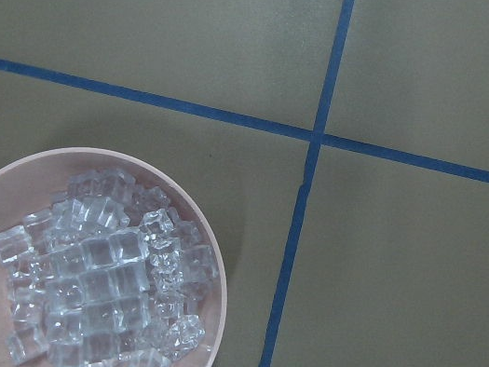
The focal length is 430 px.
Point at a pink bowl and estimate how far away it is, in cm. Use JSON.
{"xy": [17, 190], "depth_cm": 31.6}
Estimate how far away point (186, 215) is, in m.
0.33
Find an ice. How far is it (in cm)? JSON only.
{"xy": [27, 344], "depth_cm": 33.3}
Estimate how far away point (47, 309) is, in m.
0.33
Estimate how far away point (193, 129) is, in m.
0.39
